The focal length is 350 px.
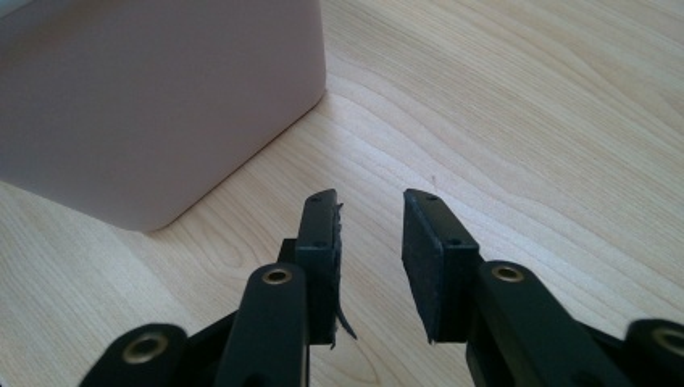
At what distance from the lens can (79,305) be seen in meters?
0.180

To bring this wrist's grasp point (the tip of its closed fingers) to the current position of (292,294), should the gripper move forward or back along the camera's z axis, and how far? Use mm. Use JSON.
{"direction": "back", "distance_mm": 46}

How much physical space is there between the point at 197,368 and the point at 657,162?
0.819ft

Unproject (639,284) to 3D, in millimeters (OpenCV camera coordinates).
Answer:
(148, 45, 173)

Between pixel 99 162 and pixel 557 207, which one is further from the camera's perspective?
pixel 557 207

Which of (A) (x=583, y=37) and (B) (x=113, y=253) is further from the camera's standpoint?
(A) (x=583, y=37)

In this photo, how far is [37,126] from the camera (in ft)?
0.339

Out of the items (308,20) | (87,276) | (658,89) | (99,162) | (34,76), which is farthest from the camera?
(658,89)

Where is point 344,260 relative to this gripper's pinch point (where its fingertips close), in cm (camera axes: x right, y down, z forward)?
(-0.7, 2.9, 7.1)

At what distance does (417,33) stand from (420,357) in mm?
202

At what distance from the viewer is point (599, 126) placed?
207 mm

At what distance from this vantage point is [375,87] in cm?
22.3

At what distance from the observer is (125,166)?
0.140m

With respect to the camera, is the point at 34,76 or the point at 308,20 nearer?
the point at 34,76

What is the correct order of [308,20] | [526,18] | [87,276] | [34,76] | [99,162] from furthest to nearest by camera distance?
[526,18]
[87,276]
[308,20]
[99,162]
[34,76]

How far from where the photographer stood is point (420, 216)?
89 mm

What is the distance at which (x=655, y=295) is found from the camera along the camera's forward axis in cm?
17.0

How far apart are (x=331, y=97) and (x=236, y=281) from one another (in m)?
0.123

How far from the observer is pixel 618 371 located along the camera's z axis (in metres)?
0.047

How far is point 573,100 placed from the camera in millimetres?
214

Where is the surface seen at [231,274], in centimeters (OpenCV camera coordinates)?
(-5.7, 4.3, 18.3)

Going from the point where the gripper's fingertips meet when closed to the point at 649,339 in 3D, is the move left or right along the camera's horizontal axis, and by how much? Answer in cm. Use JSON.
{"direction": "right", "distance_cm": 4.1}

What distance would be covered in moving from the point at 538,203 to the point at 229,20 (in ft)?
0.576

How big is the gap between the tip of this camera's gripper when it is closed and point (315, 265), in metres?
0.039

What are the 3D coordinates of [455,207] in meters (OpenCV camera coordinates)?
(0.062, 0.008, 0.192)

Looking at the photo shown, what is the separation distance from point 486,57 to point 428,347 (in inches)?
7.20

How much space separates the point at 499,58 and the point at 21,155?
0.812 ft
